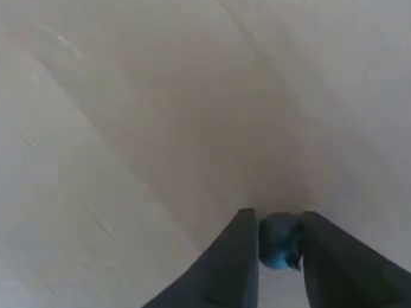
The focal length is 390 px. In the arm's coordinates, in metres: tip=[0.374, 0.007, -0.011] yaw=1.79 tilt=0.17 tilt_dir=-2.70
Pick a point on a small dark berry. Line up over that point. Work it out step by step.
Small dark berry: at (279, 241)
Spot straight below the gripper: (282, 233)
Error right in the picture ≈ -0.002 m
Error up in the picture ≈ 0.002 m
Picture right, in the arm's axes = (cos(yaw), sin(yaw)) = (cos(1.79), sin(1.79)) = (-0.217, 0.976)
Picture up, in the arm's axes = (-sin(yaw), cos(yaw)) = (-0.976, -0.217)
Move = error right · picture right + error up · picture up = -0.002 · (-0.217, 0.976) + 0.002 · (-0.976, -0.217) = (-0.002, -0.002) m
Goal = tip + move = (0.374, 0.007) + (-0.002, -0.002) = (0.372, 0.005) m
Distance to move = √((-0.002)² + (-0.002)²) = 0.003 m
Already lined up (within 0.02 m)? 0.003 < 0.02, so yes
